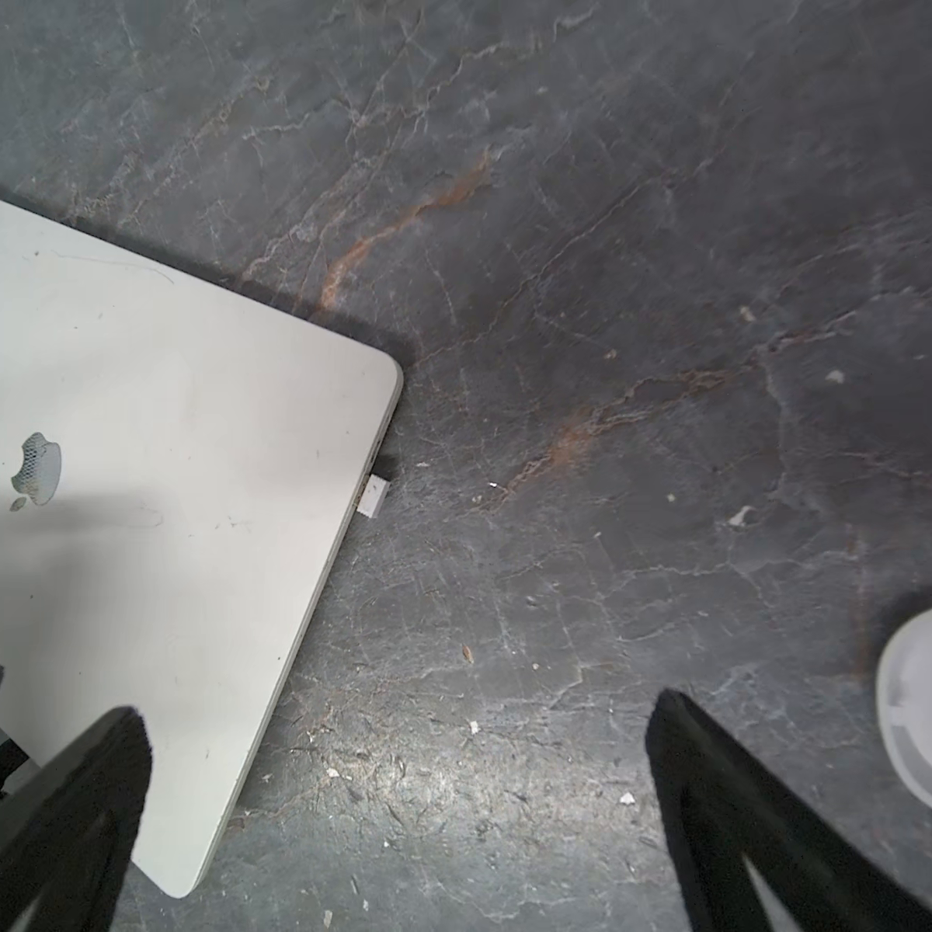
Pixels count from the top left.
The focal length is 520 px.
Counting the laptop at 140,387 and the wireless mouse receiver at 374,493, how many lie further right in the image than the wireless mouse receiver at 374,493: none or one?
A. none
B. one
A
If the laptop at 140,387 and the wireless mouse receiver at 374,493 were packed into a tray keeping their left-to-right order from the photo, which end would the laptop at 140,387 go in, left or right?
A. right
B. left
B
